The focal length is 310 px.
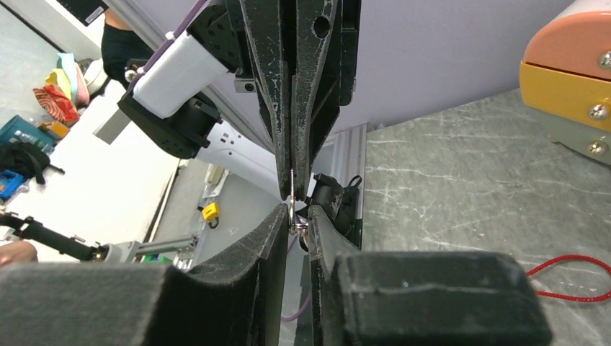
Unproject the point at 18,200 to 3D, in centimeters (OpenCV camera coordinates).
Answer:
(-188.0, 18.7, 198.7)

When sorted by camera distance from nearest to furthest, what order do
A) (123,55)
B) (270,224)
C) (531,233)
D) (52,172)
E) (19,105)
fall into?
(270,224) → (531,233) → (123,55) → (52,172) → (19,105)

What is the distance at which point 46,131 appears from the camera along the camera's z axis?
2.322 m

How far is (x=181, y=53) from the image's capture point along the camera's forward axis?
327 mm

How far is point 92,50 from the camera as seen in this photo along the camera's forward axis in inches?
105.97

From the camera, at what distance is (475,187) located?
0.558 m

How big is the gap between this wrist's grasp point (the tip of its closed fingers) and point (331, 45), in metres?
0.093

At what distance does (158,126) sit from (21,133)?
2505mm

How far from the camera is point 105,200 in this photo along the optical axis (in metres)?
2.422

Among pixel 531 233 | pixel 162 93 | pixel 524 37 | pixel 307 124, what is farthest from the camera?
pixel 524 37

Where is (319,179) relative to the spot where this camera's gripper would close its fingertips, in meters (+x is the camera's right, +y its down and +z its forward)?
(0.021, -0.005, 0.404)

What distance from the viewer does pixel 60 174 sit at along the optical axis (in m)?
2.205

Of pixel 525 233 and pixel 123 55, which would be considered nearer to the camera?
pixel 525 233

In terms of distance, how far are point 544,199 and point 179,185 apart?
2970 millimetres

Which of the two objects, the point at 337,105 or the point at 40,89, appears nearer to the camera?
the point at 337,105

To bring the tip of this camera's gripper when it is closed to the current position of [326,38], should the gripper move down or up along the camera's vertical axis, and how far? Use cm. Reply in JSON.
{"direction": "up", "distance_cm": 8.2}

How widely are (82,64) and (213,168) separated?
255.1cm

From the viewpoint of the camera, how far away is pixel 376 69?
68.1 centimetres

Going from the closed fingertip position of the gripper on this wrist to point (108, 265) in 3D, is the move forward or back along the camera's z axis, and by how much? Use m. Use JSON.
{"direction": "back", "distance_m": 0.115}

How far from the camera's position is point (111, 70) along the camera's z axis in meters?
1.381

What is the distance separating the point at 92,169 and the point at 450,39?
8.762 feet

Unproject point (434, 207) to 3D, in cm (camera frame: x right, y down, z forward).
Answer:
(22.8, 6.7, 57.6)

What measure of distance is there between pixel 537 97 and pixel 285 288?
55.0 cm

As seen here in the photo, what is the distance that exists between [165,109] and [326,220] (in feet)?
1.221

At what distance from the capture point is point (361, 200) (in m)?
0.675

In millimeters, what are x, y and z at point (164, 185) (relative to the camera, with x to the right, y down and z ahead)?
(-1373, 132, 2921)

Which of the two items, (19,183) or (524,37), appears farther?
(19,183)
